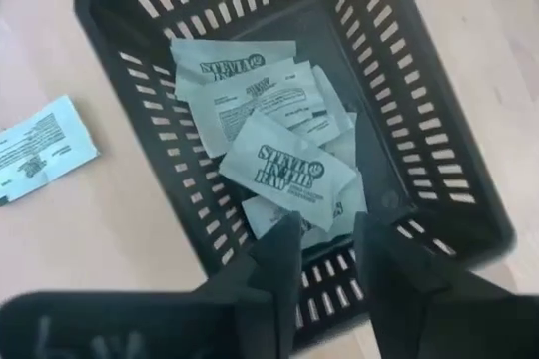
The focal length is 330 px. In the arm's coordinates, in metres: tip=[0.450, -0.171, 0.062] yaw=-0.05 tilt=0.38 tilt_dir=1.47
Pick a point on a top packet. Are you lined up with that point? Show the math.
Top packet: at (288, 173)
Going straight down, the gripper lands at: (311, 218)
Error right in the image ≈ -0.011 m
Error up in the image ≈ 0.022 m
Image right, in the arm's axes = (cos(yaw), sin(yaw)) = (cos(-0.05), sin(-0.05)) = (0.999, -0.050)
Image up, in the arm's axes = (-sin(yaw), cos(yaw)) = (0.050, 0.999)
Move = error right × image right + error up × image up = -0.011 × (0.999, -0.050) + 0.022 × (0.050, 0.999) = (-0.010, 0.023) m
New position = tip + move = (0.450, -0.171) + (-0.010, 0.023) = (0.440, -0.148) m
Distance to move = √((-0.010)² + 0.023²) = 0.025 m
Lined up (within 0.02 m)? 0.025 ≥ 0.02, so no
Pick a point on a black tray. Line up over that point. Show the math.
Black tray: at (425, 141)
Going straight down, the gripper lands at: (311, 218)
Error right in the image ≈ 0.048 m
Error up in the image ≈ 0.036 m
Image right, in the arm's axes = (cos(yaw), sin(yaw)) = (cos(-0.05), sin(-0.05)) = (0.999, -0.050)
Image up, in the arm's axes = (-sin(yaw), cos(yaw)) = (0.050, 0.999)
Move = error right × image right + error up × image up = 0.048 × (0.999, -0.050) + 0.036 × (0.050, 0.999) = (0.050, 0.034) m
New position = tip + move = (0.450, -0.171) + (0.050, 0.034) = (0.500, -0.137) m
Distance to move = √(0.050² + 0.034²) = 0.060 m
Lined up already (within 0.02 m)? 0.060 ≥ 0.02, so no
